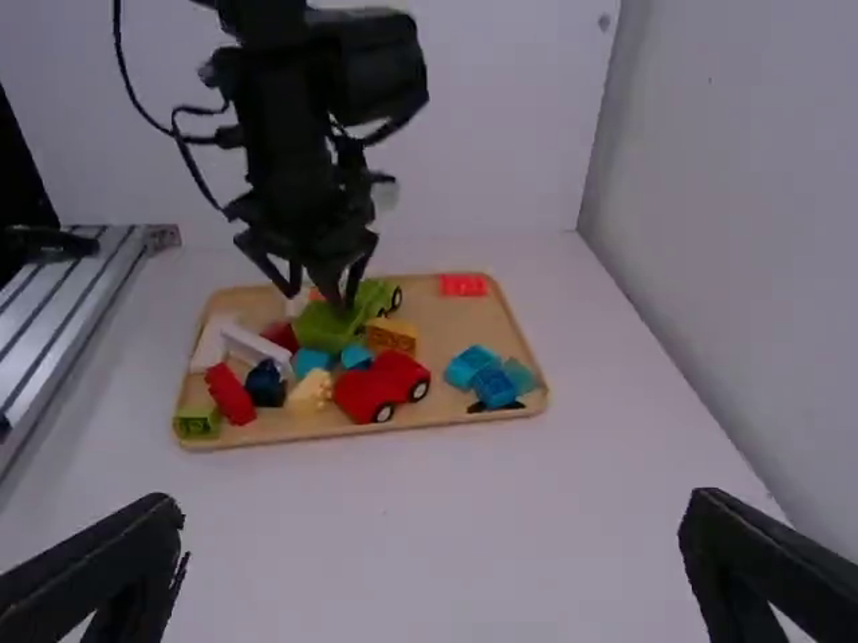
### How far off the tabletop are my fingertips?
0.311 m

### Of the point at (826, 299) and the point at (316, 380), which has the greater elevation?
The point at (826, 299)

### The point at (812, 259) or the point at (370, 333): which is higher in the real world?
The point at (812, 259)

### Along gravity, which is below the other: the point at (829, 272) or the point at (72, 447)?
The point at (72, 447)

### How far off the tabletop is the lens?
0.397 m

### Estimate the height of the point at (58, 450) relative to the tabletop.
0.000 m

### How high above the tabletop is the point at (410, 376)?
0.030 m

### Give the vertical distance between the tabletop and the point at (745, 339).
0.075 m

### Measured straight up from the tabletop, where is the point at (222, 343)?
0.019 m

